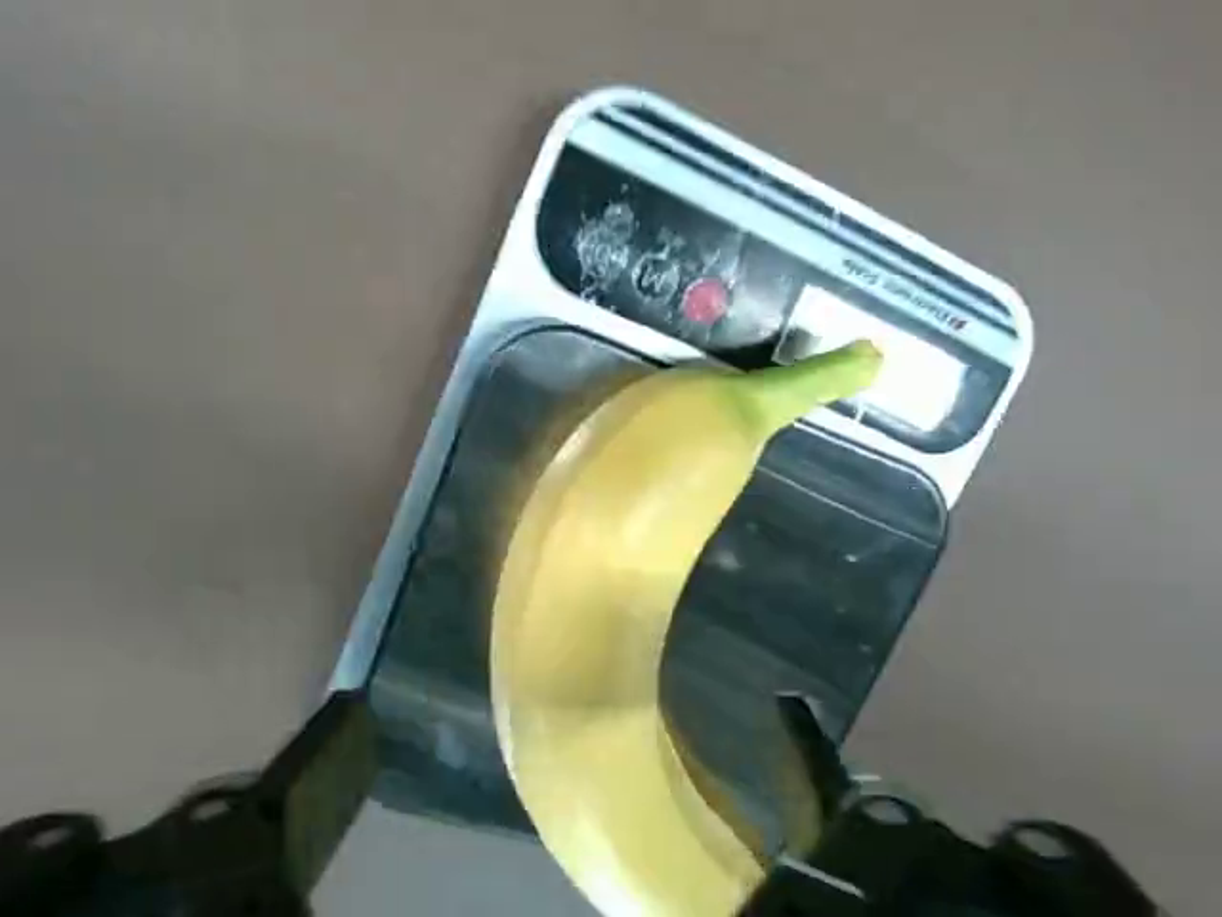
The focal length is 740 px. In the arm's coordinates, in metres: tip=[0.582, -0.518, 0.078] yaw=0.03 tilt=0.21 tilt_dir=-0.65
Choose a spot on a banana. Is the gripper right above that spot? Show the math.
Banana: at (613, 633)
Where the gripper would land: (569, 677)
Offset right in the picture ≈ 0.010 m
Offset up in the picture ≈ 0.010 m
Picture right, in the arm's axes = (cos(yaw), sin(yaw)) = (cos(0.03), sin(0.03)) = (1.000, 0.030)
Picture up, in the arm's axes = (-sin(yaw), cos(yaw)) = (-0.030, 1.000)
Move = offset right · picture right + offset up · picture up = 0.010 · (1.000, 0.030) + 0.010 · (-0.030, 1.000) = (0.010, 0.010) m
New position = tip + move = (0.582, -0.518) + (0.010, 0.010) = (0.592, -0.508) m
Length of the move = √(0.010² + 0.010²) = 0.014 m
Lined up (within 0.02 m)? 0.014 < 0.02, so yes
